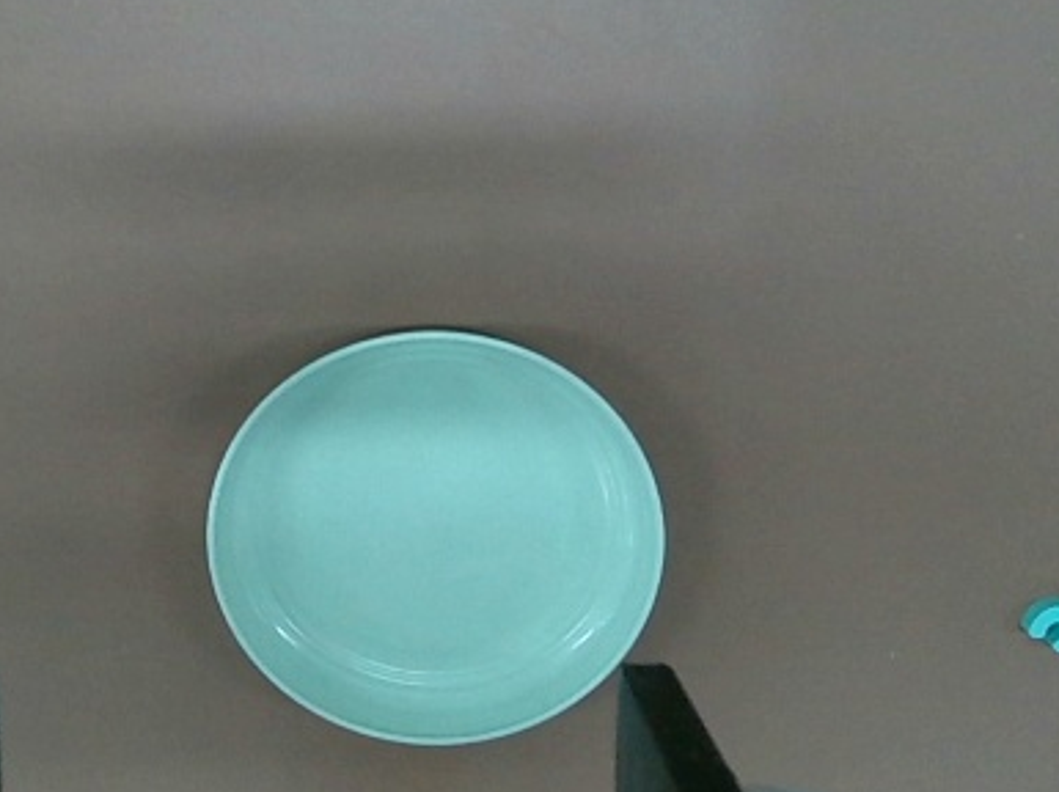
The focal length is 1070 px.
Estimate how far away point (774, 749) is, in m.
0.507
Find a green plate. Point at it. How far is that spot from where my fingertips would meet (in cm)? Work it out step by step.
Where the fingertips would meet: at (310, 689), depth ≈ 16.4 cm
Green plate: at (438, 510), depth ≈ 47.6 cm
Ahead = object depth − fingertip depth = 47.6 − 16.4 = 31.2 cm
Right of the fingertips ≈ 3.8 cm
Down from the fingertips ≈ 3.7 cm
Total distance = √(ahead² + right² + down²) = √(31.2² + 3.8² + 3.7²) = 31.6 cm
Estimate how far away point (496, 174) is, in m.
0.444
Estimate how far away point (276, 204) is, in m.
0.450
